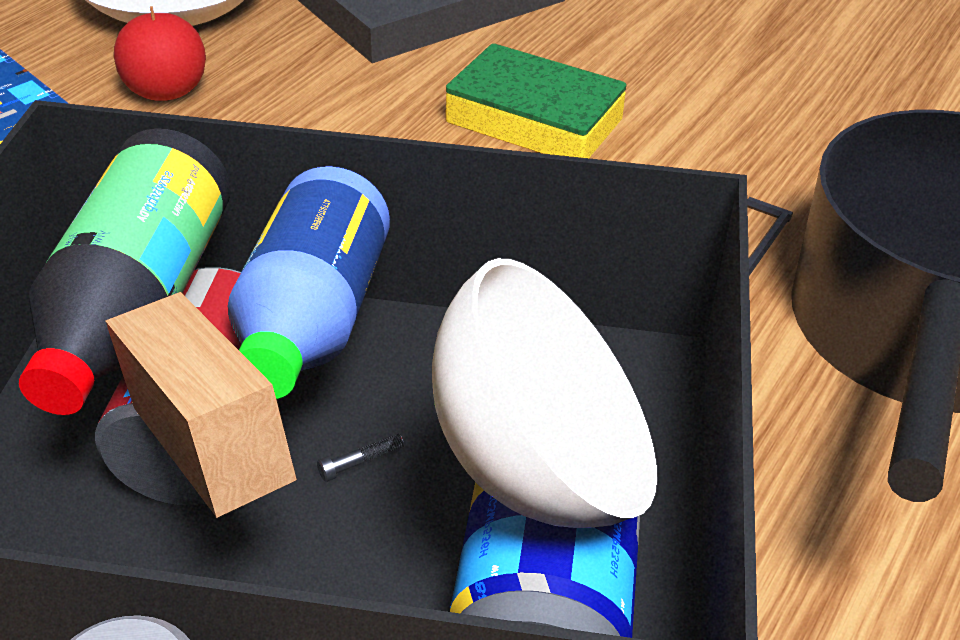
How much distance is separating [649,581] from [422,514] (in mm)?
119

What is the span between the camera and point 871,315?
0.66 m

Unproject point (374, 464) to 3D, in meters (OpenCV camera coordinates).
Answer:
(-0.056, 0.077, 0.639)

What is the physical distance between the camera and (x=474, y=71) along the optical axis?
0.88m

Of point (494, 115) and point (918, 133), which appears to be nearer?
point (918, 133)

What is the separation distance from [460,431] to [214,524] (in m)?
0.20

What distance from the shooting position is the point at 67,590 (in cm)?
45.8

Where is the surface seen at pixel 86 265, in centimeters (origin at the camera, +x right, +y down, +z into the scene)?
(-18.4, -2.6, 56.1)

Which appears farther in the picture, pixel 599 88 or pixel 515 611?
pixel 599 88

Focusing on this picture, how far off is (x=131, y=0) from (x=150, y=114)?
0.38m

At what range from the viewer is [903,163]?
76.2 centimetres

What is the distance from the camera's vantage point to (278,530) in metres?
0.61

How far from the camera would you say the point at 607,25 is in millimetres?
1001

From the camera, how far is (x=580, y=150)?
33.08 inches

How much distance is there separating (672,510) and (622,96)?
0.36 metres

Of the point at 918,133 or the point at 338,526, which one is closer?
the point at 338,526

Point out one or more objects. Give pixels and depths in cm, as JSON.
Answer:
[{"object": "hex key", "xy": [773, 230], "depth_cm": 79.1}, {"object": "bowl", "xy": [546, 398], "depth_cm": 55.0}]

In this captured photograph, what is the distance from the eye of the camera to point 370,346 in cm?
70.6
